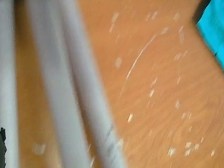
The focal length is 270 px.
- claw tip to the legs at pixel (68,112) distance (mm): 86
